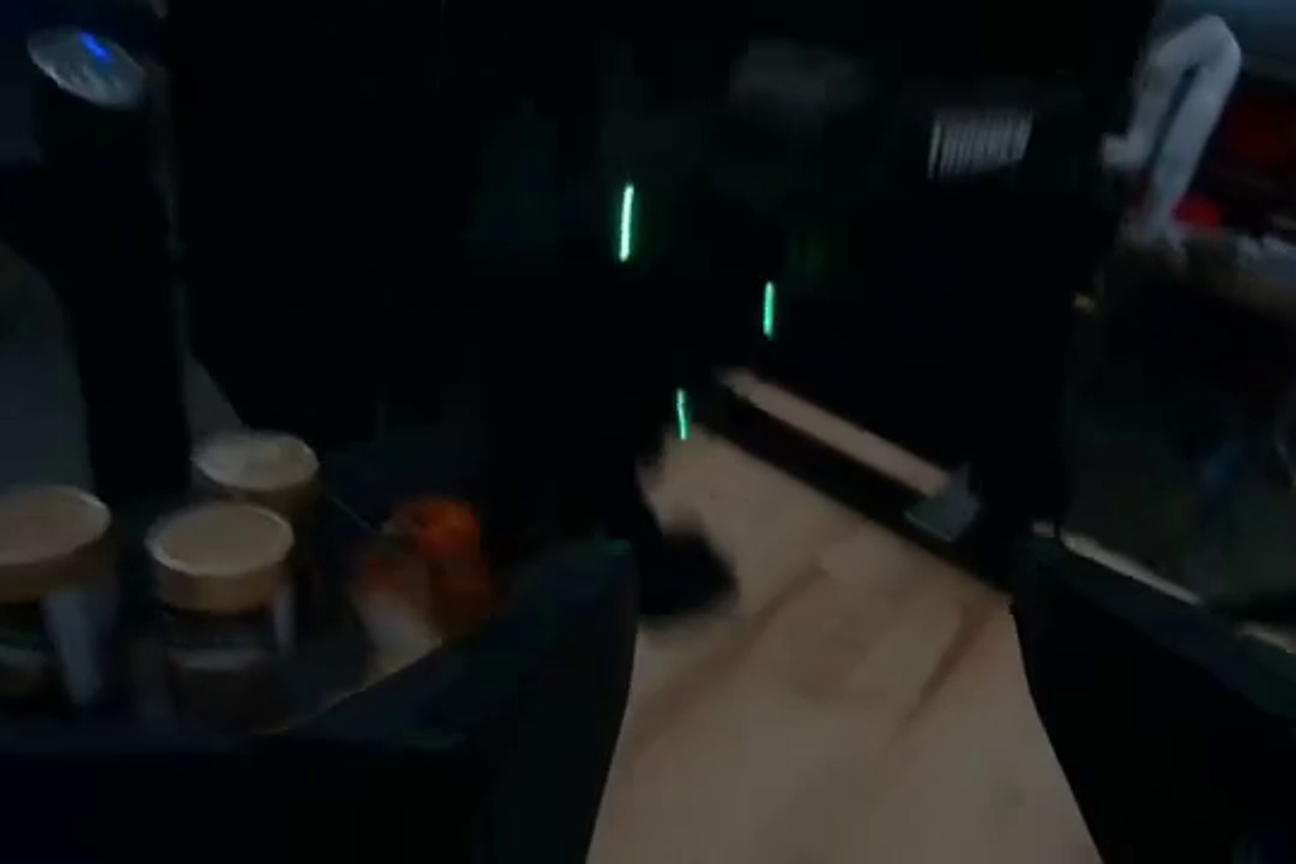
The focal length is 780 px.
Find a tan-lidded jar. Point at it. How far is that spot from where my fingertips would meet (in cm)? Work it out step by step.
Where the fingertips would meet: at (826, 574), depth ≈ 11.0 cm
Tan-lidded jar: at (46, 550), depth ≈ 35.0 cm
Forward = object depth - fingertip depth = 35.0 - 11.0 = 24.0 cm
Right of the fingertips ≈ -33.3 cm
Down from the fingertips ≈ 3.2 cm
Straight-line distance = √(forward² + right² + down²) = √(24.0² + (-33.3)² + 3.2²) = 41.2 cm
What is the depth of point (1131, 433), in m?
2.695
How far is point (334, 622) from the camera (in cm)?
44.7
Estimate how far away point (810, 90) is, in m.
0.295
